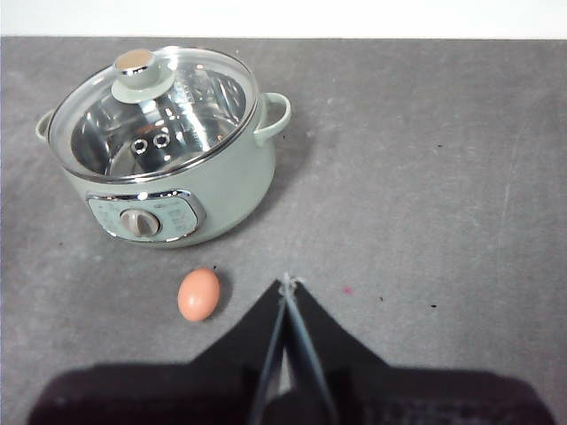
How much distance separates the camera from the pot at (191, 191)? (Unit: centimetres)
About 40.6 centimetres

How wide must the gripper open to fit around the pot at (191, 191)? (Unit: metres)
About 0.225 metres

